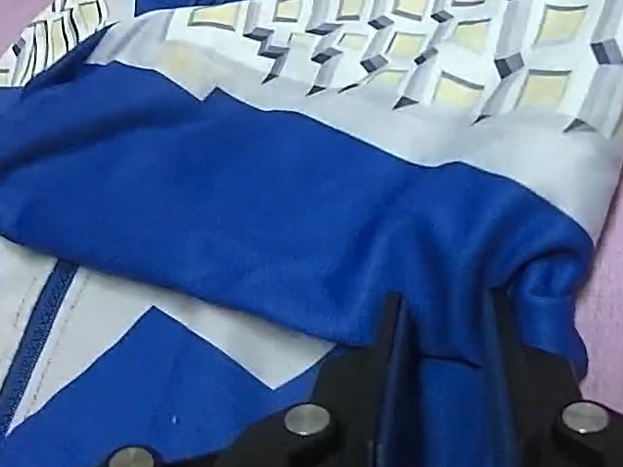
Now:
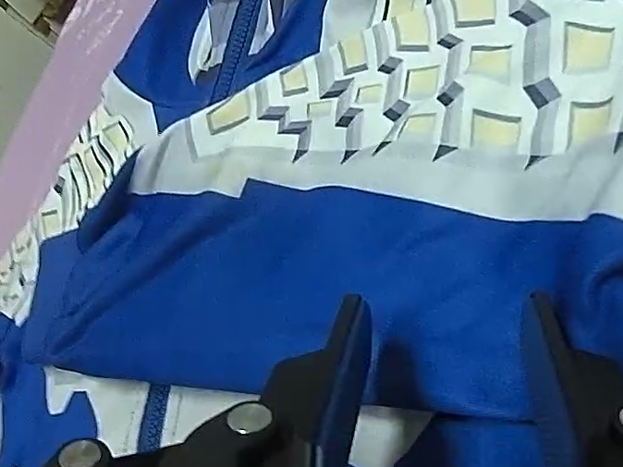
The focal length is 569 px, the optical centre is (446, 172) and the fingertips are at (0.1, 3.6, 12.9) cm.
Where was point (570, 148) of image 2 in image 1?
[517, 109]
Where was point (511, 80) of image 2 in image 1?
[484, 52]
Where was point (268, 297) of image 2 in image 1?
[202, 194]
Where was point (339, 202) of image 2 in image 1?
[294, 129]
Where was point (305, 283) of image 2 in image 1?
[242, 195]
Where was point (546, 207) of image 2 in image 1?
[480, 162]
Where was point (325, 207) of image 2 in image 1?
[279, 130]
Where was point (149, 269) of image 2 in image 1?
[80, 136]
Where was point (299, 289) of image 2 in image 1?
[234, 199]
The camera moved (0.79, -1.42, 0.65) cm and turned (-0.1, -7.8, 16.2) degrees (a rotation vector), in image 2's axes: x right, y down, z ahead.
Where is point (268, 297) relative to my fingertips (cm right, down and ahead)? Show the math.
Same point in image 1: (202, 194)
Lens distortion: large, but it mostly cancels out here
With the camera's turn undone = (202, 194) rotated by (0.1, 7.8, -16.2) degrees = (303, 246)
Disparity in y = 246 - 297 = -51 px
Pixels from centre = 246 - 172 = 74 px
Depth = (focal length × move down - pixels from centre × move ahead) / disparity = (569 × (-1.42) - 74 × 0.65) / (-51) = (-807.98 - 48.1) / (-51) = -856.08 / (-51) = 16.8 cm
Right of the camera ≈ -5.5 cm
Down from the camera ≈ 3.9 cm
Offset = (right, down, depth) - fingertips = (-5.5, 3.9, 16.8) - (0.1, 3.6, 12.9) = (-5.6, 0.3, 3.9) cm
Is that point where the fingertips would close? no
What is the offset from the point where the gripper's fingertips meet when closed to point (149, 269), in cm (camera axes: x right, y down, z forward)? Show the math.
Same point in image 1: (80, 136)
Lens distortion: too large to triangulate
Depth by eye ≈ 19.4 cm
Right of the camera ≈ -11.4 cm
Down from the camera ≈ 3.7 cm
Offset = (right, down, depth) - fingertips = (-11.4, 3.7, 19.4) - (0.1, 3.6, 12.9) = (-11.5, 0.1, 6.5) cm
Is that point where the fingertips would close? no
